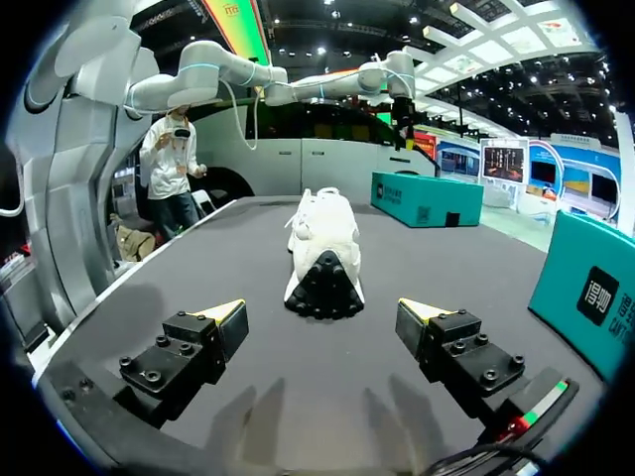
Between point <170, 228> and point <155, 283>, the one that comes first in depth is point <155, 283>.
Between point <322, 138> and point <382, 383>, the one that comes first in depth is point <382, 383>.
Between point <227, 374> and point <322, 145>, the one that comes first in depth is point <227, 374>.
The photo places point <420, 154> at a depth of 2.77 meters.
Point <155, 283> and point <227, 374> sit about 0.22 meters from each other.
Taking depth into account, point <322, 145> and point <382, 383> are 2.75 meters apart.
